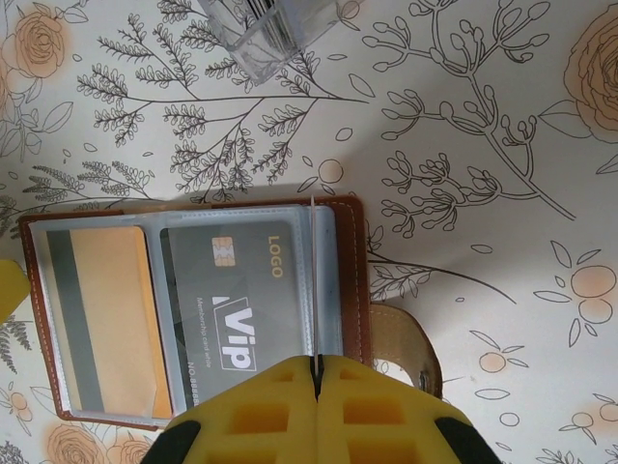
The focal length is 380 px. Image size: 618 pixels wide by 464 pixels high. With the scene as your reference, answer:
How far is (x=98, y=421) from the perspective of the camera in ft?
0.587

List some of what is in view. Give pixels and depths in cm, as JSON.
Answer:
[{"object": "orange credit card", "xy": [111, 309], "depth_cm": 16.1}, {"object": "brown card holder", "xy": [352, 280], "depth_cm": 13.7}, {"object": "dark grey credit card", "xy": [237, 301], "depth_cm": 14.2}]

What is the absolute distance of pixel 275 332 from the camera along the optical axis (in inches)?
5.54

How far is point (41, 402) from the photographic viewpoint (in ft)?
0.650

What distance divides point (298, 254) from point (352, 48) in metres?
0.073

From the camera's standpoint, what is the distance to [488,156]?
12.3cm

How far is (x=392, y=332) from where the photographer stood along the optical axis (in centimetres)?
14.0

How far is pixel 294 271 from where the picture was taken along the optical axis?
13.5cm

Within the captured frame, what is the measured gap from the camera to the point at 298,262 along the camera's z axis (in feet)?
0.441

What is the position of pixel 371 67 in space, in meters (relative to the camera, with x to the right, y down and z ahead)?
(0.020, -0.056, 0.128)

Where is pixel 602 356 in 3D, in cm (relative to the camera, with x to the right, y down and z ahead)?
(9.7, 4.2, 12.5)

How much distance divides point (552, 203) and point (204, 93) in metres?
0.130

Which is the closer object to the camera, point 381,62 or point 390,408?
point 390,408

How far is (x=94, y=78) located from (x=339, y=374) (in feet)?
0.510

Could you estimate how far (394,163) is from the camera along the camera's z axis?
131mm

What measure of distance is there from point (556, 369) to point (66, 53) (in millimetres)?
227

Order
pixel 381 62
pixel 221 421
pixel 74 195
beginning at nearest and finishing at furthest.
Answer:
1. pixel 221 421
2. pixel 381 62
3. pixel 74 195

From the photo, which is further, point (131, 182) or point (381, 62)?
point (131, 182)
